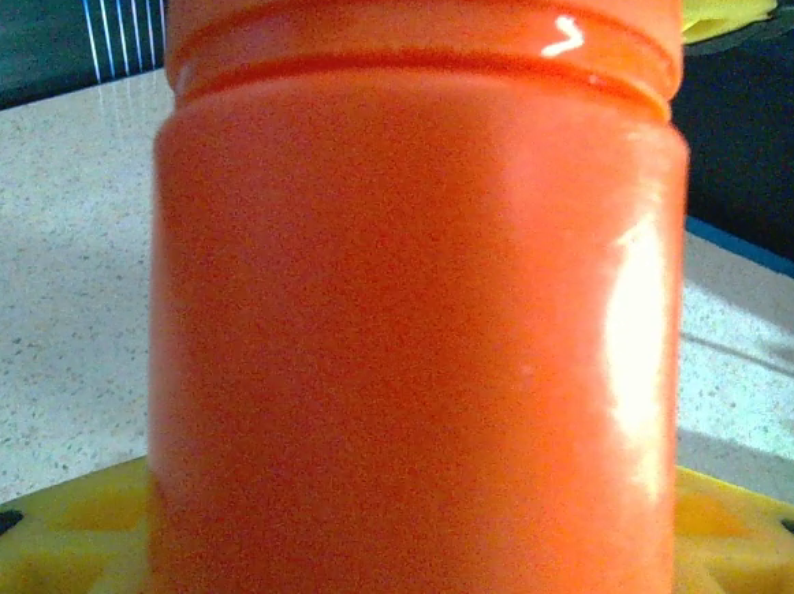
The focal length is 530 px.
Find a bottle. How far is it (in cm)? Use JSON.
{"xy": [416, 307], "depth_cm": 4.6}
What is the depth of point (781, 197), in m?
0.557
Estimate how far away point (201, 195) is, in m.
0.052
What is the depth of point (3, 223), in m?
0.380
